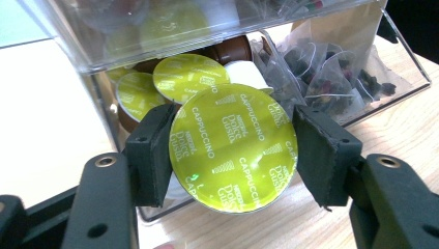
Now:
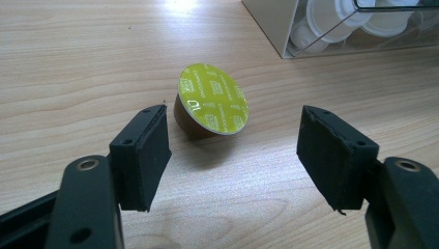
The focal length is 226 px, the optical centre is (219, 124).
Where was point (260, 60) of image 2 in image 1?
hidden
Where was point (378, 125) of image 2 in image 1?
out of view
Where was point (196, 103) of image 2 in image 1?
moved
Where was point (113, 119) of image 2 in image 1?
out of view
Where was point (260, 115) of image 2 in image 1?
out of view
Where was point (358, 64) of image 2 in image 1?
hidden
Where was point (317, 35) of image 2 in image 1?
hidden
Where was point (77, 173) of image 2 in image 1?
on the gripper
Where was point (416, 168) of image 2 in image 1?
on the gripper
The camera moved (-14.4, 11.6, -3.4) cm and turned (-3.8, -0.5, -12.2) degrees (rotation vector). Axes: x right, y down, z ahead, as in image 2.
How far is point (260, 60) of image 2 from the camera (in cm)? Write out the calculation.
Same point in image 1: hidden, so can't triangulate
Depth by eye ≈ 23.2 cm
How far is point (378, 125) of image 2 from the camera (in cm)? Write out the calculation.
Same point in image 1: out of view, so can't triangulate
Depth by eye ≈ 20.2 cm
